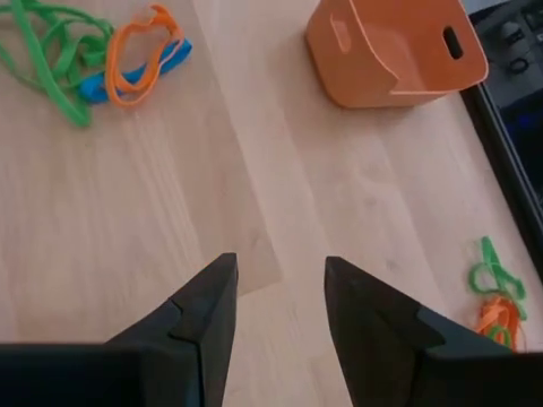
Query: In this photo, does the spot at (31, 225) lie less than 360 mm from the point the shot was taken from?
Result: Yep.
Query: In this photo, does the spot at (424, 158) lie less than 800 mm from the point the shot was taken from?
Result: Yep.
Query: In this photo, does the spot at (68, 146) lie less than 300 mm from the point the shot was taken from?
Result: Yep.
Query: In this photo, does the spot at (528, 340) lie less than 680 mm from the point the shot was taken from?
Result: Yep.
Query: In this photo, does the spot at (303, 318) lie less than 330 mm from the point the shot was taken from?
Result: Yep.
